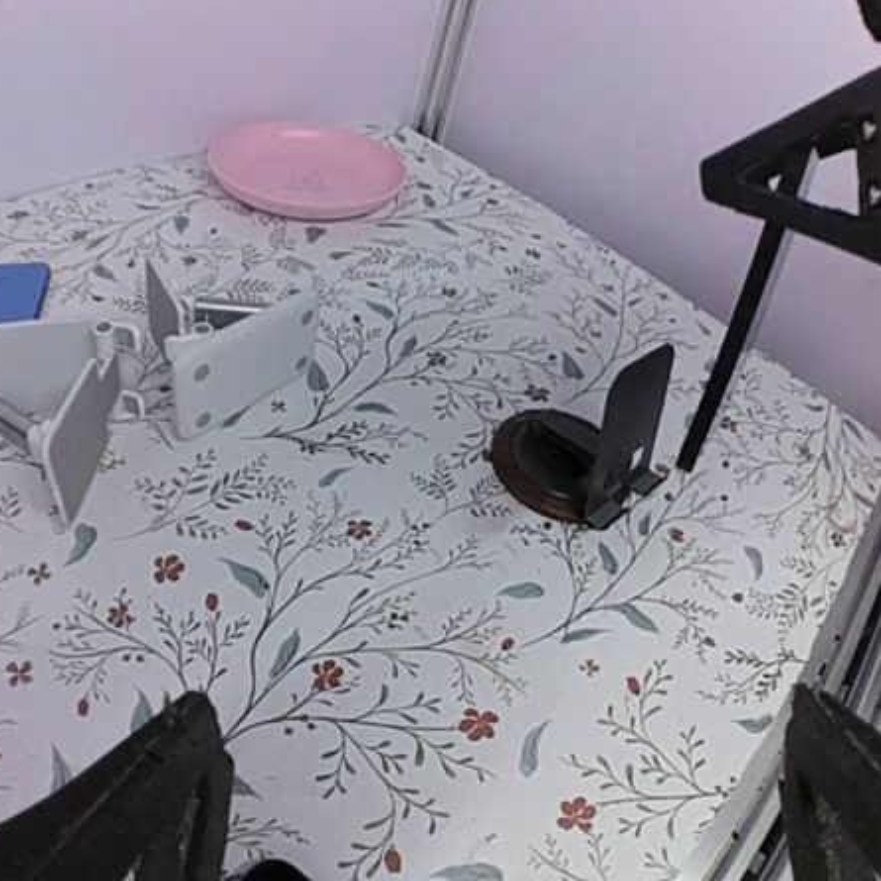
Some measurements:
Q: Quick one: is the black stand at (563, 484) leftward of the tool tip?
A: No.
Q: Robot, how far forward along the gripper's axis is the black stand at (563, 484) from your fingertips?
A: About 0.283 metres.
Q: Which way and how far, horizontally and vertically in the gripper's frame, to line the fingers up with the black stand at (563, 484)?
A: 0.035 metres right, 0.136 metres down.
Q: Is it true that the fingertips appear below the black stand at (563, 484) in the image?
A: Yes.
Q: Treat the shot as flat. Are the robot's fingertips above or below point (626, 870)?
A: Above.
